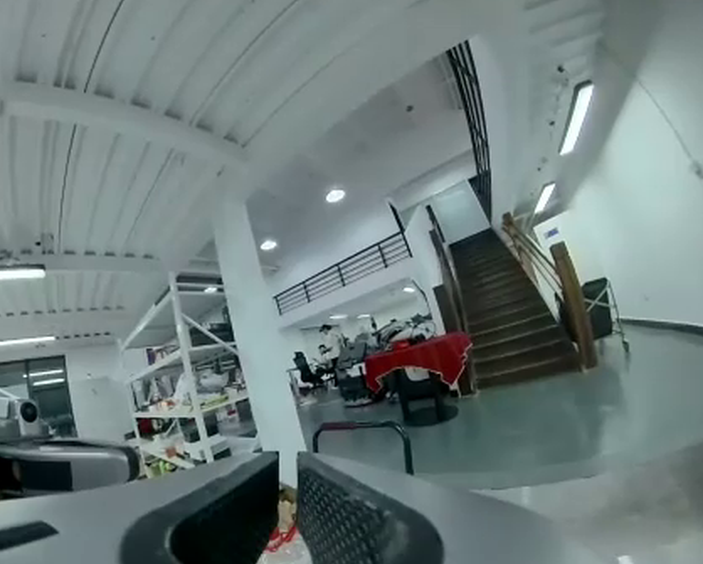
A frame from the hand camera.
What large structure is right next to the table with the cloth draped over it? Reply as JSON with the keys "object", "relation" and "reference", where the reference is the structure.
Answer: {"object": "cloth-covered table", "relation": "next to", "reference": "staircase"}
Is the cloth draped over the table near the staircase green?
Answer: No, it's red.
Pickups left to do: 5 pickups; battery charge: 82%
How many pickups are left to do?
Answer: There are 5 pickups left to do.
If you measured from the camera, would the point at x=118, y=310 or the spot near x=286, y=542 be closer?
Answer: the spot near x=286, y=542
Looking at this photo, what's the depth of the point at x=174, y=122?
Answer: 1.35 m
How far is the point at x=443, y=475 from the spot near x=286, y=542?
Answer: 1.12 m
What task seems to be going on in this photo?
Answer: No clear handling task is under way; the camera is just viewing a large indoor workspace.
